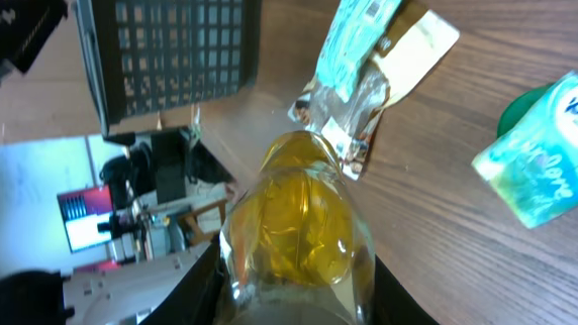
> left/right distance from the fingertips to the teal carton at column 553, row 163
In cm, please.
Right 13 cm
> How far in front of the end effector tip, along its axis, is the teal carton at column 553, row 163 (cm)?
8 cm
